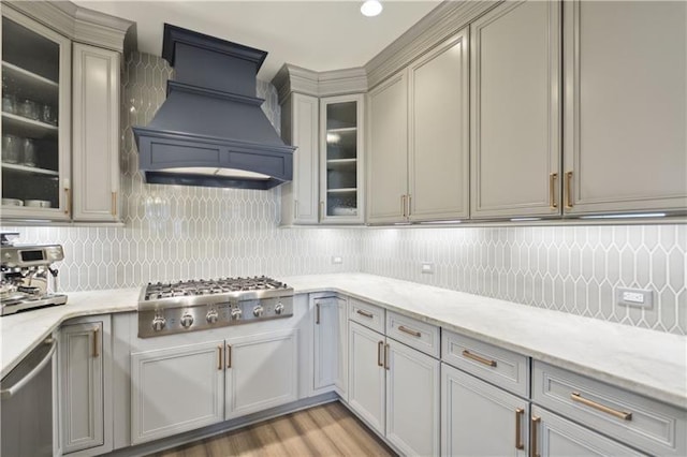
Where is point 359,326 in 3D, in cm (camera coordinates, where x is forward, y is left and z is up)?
(226, -11, -67)

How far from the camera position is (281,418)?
7.95ft

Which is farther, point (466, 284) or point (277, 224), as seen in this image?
point (277, 224)

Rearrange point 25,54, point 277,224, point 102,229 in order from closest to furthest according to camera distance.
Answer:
point 25,54 → point 102,229 → point 277,224

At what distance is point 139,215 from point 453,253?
2365 millimetres

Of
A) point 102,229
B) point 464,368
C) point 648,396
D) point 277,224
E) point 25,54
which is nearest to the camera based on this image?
point 648,396

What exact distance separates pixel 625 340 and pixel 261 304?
1.93 meters

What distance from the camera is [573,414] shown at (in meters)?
1.09

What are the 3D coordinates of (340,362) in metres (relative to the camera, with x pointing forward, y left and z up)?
(2.48, 0.02, -1.01)

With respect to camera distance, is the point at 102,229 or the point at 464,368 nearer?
the point at 464,368

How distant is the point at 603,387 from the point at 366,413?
1.50 metres

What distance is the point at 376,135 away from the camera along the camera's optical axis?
265cm

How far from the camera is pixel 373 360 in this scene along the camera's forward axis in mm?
2117

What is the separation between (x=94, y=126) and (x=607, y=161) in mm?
2712

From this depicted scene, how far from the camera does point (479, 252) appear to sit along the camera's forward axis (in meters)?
2.16

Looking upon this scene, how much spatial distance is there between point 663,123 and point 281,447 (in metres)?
2.49

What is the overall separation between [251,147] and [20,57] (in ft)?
4.23

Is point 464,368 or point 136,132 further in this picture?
point 136,132

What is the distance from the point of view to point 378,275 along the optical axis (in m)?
3.11

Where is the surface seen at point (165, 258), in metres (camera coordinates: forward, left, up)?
(2.59, 1.40, -0.23)

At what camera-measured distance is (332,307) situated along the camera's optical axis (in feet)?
8.30

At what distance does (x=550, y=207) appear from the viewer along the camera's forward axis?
1.43 meters

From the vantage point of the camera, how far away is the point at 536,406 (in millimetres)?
1208
